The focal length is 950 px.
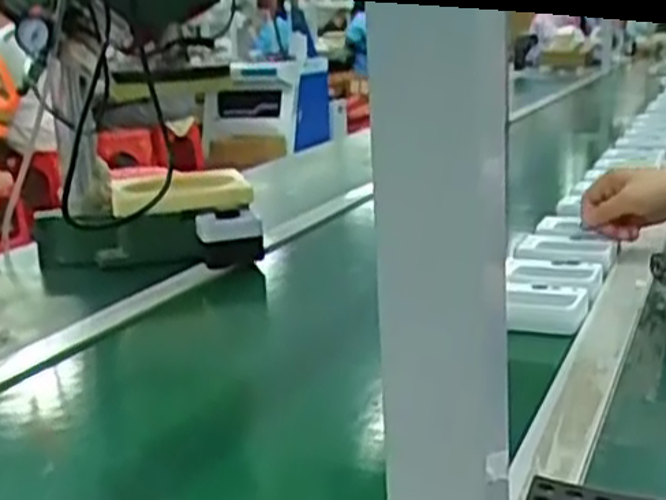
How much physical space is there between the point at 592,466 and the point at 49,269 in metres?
0.62

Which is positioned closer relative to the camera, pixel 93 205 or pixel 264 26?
pixel 93 205

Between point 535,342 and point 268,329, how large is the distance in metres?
0.32

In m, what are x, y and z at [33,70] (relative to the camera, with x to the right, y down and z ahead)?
(-0.267, -0.160, 0.836)

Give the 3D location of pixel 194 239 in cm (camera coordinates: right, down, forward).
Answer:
(-13.8, -1.0, 93.8)

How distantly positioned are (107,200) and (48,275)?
0.11 meters

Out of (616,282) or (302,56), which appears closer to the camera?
(616,282)

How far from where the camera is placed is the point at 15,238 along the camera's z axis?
956 mm

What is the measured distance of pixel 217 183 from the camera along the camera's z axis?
1.00 meters

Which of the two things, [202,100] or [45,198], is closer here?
[45,198]

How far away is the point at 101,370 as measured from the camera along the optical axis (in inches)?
39.53

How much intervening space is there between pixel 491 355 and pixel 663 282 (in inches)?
19.26

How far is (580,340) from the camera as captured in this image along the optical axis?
761mm

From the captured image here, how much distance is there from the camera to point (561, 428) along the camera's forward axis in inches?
23.28

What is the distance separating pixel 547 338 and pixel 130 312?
0.42m

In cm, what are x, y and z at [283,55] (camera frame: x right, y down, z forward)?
(-10.9, -42.7, 207.5)

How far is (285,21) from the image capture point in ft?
6.32

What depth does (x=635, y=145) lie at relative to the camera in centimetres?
151.3

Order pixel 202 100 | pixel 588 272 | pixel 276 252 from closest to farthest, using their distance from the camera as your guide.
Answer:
1. pixel 588 272
2. pixel 276 252
3. pixel 202 100

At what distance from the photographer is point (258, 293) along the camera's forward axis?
95.7 centimetres

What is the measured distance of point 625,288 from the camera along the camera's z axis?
870 millimetres

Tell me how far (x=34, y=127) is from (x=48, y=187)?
0.06 metres

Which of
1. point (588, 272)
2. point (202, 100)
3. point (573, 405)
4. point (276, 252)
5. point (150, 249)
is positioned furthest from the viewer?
point (202, 100)
